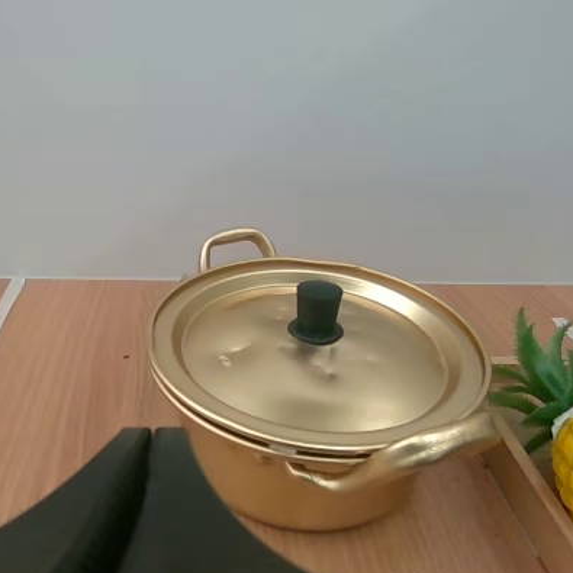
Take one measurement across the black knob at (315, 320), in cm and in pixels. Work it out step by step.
Actual size ≈ 3.2 cm
Edges: (315, 280), (315, 344)
Size in pixels = 344 - 280 = 64 px
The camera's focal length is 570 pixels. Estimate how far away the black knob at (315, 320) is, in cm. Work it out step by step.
Distance from the camera = focal length * actual size / size in pixels = 570 * 3.2 / 64 = 28.5 cm
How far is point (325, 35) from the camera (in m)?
0.399
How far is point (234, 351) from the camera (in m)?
0.279
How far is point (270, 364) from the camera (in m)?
0.267
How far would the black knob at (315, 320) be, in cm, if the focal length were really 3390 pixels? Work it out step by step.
Distance from the camera = focal length * actual size / size in pixels = 3390 * 3.2 / 64 = 169.5 cm
